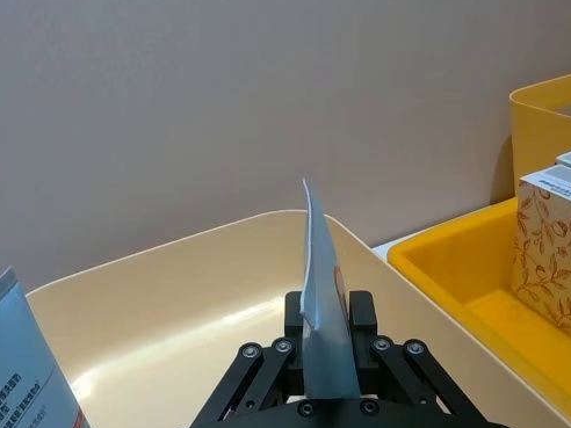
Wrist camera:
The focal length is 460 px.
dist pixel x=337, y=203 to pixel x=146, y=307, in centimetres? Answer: 18.3 centimetres
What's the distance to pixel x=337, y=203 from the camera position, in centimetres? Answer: 41.3 centimetres
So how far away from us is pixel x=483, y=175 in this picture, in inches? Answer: 18.0 inches
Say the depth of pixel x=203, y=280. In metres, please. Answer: 0.367 metres
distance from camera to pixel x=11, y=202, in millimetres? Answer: 326 millimetres
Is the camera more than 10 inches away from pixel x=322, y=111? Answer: yes
